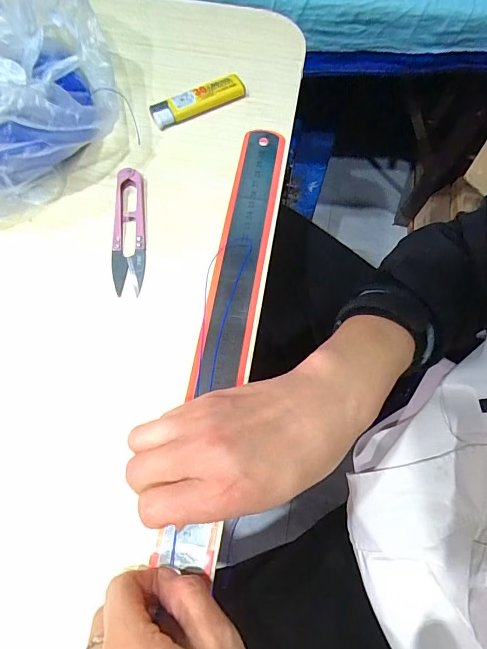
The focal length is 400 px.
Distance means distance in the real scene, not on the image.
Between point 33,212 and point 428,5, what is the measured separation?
1.615 feet

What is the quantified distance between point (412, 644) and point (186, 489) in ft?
0.926

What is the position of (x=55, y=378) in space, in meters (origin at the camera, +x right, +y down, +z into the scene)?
(-0.135, 0.039, 0.290)

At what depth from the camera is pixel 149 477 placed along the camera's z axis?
20.1 cm

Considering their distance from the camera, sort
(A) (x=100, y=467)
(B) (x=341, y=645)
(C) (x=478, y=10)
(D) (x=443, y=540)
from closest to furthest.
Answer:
(A) (x=100, y=467), (D) (x=443, y=540), (B) (x=341, y=645), (C) (x=478, y=10)

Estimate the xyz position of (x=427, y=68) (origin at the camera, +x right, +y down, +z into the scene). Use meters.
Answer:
(0.239, -0.333, 0.522)

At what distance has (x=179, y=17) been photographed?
38.4 centimetres

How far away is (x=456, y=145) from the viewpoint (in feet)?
2.340

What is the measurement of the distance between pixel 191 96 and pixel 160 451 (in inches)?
11.28

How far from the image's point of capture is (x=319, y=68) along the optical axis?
532 mm

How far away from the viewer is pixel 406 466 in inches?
12.73

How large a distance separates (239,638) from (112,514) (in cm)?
13.0

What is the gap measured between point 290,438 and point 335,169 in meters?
0.851

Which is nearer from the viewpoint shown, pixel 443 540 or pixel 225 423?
pixel 225 423

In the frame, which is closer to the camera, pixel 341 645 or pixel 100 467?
pixel 100 467

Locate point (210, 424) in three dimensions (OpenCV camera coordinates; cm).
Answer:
(-1.7, 5.0, 20.3)

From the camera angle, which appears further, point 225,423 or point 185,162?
point 185,162

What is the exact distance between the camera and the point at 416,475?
1.055 ft

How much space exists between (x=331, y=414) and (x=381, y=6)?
0.504 m

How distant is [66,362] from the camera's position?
0.292m

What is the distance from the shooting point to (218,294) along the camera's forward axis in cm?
28.2

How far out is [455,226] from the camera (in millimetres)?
330

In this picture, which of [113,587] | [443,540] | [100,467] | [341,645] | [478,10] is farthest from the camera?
[478,10]
